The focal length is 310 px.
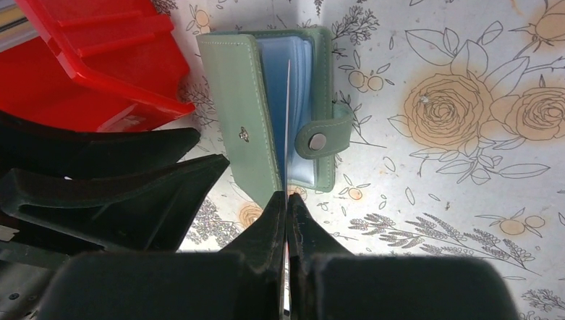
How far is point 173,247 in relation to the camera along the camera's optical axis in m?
0.207

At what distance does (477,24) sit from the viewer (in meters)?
0.134

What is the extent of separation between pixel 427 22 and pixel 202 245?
0.943ft

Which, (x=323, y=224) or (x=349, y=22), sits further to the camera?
(x=323, y=224)

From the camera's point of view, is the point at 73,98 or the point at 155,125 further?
the point at 73,98

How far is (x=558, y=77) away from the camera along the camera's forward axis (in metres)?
0.130

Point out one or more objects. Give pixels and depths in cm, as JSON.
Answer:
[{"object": "red bin", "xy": [88, 47], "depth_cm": 16.4}, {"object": "flowered table", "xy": [486, 220], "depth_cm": 17.5}]

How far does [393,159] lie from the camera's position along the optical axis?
7.24 inches

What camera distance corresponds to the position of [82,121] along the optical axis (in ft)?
0.846

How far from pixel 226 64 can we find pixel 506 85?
133mm

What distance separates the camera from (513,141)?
0.150m

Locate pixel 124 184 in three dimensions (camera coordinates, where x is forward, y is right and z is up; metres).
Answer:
(0.172, -0.086, -0.014)

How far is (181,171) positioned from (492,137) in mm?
175

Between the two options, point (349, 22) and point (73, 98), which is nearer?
point (349, 22)

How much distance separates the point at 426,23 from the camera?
143 millimetres

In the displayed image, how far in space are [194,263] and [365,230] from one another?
20.2cm

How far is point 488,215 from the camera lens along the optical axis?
0.173 metres

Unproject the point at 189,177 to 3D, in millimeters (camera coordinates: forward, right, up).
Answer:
(204, -60, -11)
